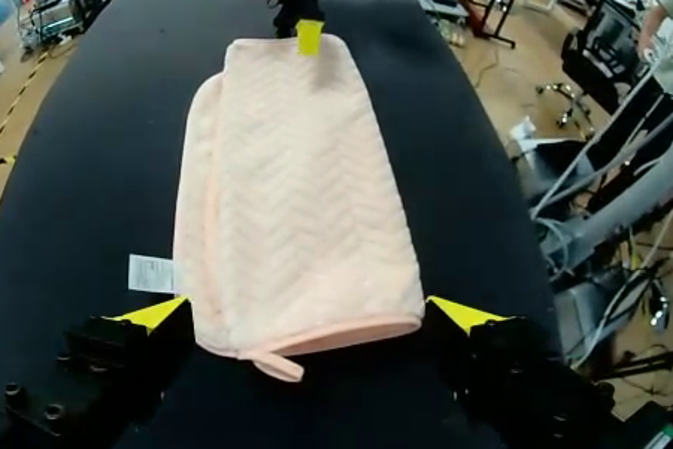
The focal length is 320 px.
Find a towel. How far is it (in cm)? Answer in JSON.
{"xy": [296, 261], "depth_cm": 23.0}
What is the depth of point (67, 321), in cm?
21.6
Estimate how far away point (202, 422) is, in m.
0.189
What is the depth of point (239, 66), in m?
0.338
